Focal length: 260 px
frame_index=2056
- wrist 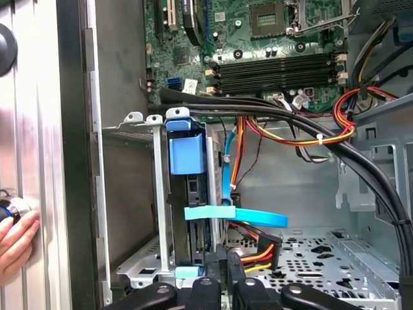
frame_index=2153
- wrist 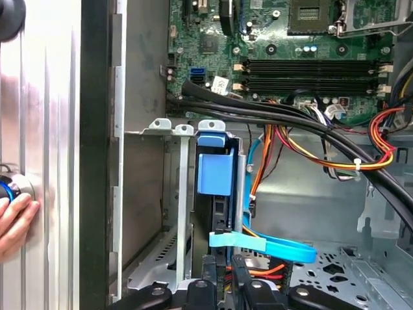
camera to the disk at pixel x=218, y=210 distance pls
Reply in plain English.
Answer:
Estimated at 6.8 inches.
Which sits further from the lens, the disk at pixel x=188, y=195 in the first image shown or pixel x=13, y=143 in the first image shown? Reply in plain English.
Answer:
Pixel x=13, y=143 in the first image shown is further away.
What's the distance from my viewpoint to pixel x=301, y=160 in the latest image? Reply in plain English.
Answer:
Roughly 12.2 inches from the viewpoint.
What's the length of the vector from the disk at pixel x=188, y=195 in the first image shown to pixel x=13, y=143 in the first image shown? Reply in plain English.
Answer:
approx 14.0 inches
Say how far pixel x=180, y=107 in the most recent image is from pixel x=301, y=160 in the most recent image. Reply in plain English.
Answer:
Straight line: 6.3 inches.
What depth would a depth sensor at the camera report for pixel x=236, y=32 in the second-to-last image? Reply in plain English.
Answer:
The camera is 12.6 inches from pixel x=236, y=32 in the second-to-last image.
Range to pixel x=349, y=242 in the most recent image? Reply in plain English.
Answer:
Pixel x=349, y=242 in the most recent image sits about 12.0 inches away.
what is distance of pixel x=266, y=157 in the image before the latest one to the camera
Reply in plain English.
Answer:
Estimated at 13.0 inches.
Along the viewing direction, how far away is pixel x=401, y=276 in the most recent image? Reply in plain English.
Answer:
The depth is 9.2 inches.
